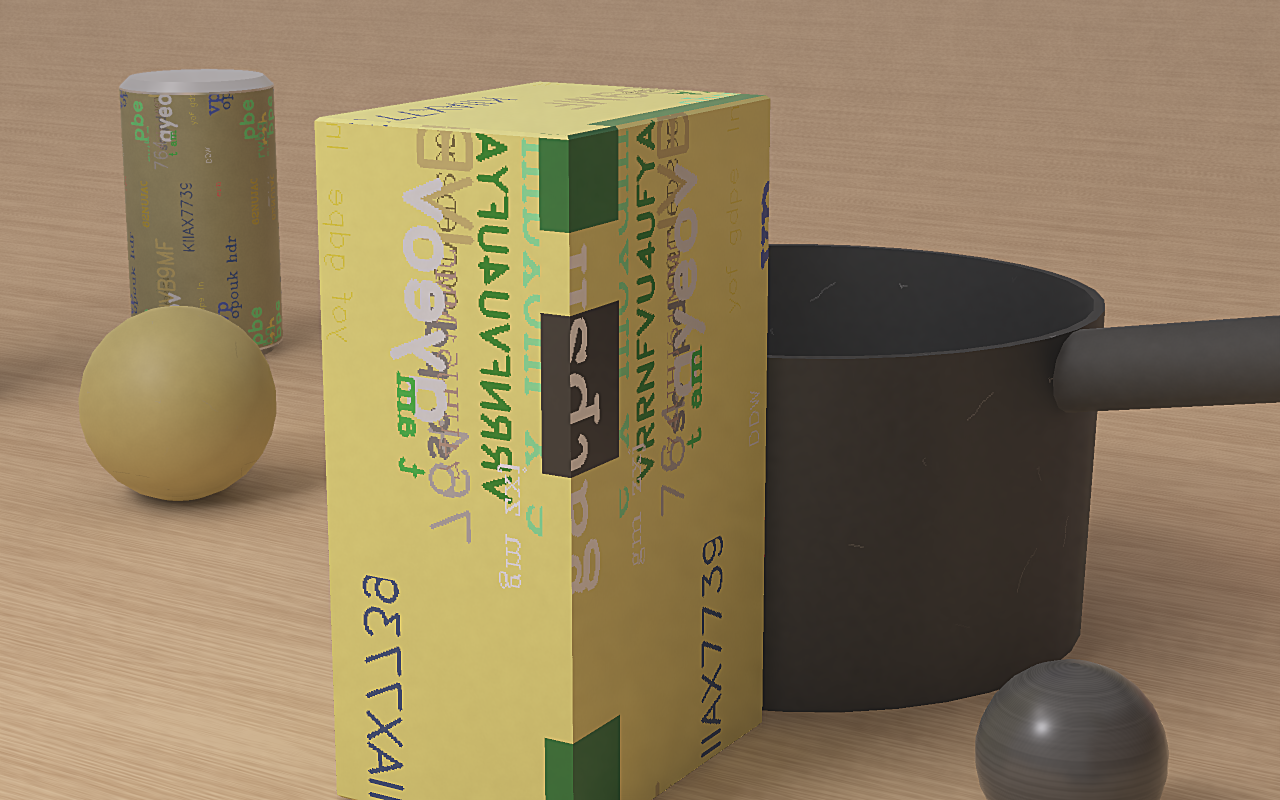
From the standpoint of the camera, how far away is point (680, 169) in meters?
0.518

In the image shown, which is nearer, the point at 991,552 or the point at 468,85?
the point at 991,552

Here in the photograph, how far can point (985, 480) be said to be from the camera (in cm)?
59.5

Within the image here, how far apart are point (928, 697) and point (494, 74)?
1.711 metres

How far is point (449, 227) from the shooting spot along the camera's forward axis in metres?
0.495

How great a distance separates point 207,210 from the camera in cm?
98.1

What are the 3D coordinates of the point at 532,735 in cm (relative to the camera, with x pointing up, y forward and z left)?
(-7.5, 51.2, 2.4)

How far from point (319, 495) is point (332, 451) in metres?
0.278

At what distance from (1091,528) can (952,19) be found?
2.276m

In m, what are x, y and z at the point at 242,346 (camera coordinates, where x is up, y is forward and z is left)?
(0.018, 0.776, 0.134)

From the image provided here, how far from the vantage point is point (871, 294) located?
2.408 feet

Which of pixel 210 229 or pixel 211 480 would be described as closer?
pixel 211 480

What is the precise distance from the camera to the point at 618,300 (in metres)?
0.501

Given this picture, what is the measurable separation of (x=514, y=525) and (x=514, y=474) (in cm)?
1.2

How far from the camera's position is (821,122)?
6.120 feet

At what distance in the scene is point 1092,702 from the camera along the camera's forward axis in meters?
0.499

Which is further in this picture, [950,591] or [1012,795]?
[950,591]
